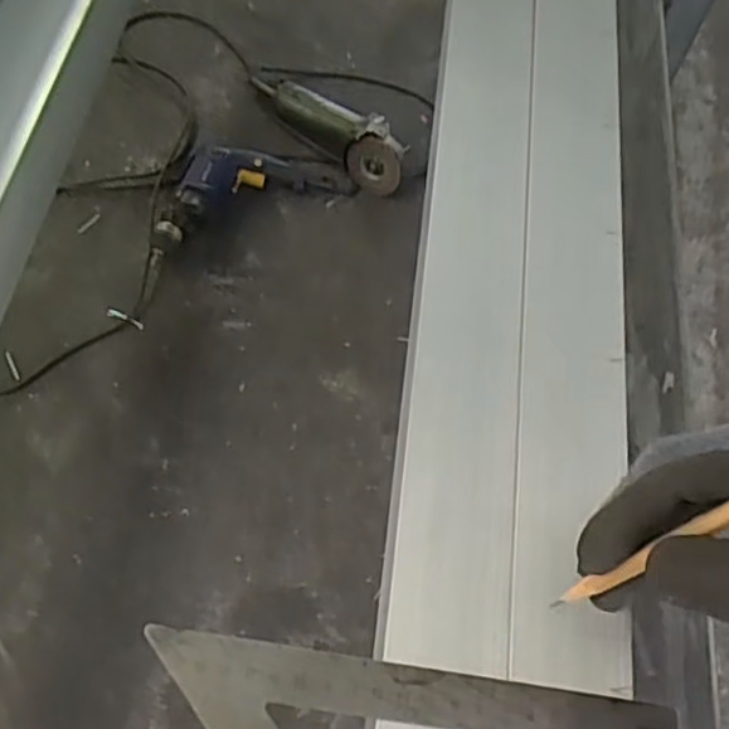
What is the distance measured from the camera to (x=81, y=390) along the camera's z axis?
1.102 m

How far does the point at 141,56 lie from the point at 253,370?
60.1cm

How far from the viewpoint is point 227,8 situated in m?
1.451

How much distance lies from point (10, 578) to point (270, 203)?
65.5 cm

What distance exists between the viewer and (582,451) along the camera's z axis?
403 mm

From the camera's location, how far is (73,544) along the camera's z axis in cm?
100.2

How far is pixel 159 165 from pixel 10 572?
0.651m

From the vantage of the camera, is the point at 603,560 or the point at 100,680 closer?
the point at 603,560

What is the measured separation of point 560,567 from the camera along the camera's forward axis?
1.164ft

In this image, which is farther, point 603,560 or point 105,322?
point 105,322

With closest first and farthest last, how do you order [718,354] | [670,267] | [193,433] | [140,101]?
[670,267] < [193,433] < [718,354] < [140,101]

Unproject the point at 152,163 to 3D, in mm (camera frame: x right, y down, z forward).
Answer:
(-331, -314, 1292)

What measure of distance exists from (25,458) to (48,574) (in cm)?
16.2

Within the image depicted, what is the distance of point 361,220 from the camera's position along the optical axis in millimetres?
1299

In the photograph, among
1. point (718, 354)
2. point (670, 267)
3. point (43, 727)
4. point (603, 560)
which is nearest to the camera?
point (603, 560)

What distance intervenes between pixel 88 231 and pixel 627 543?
3.559 ft

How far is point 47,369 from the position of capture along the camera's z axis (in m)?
1.111

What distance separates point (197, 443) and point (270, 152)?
51.0cm

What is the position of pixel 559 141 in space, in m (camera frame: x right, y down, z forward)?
(0.109, -0.124, 0.468)

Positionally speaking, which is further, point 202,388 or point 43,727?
point 202,388

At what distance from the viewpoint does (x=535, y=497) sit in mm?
381

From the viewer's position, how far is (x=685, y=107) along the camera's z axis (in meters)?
1.406

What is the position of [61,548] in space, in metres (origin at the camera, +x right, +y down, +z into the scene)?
(-0.375, 0.227, 0.999)
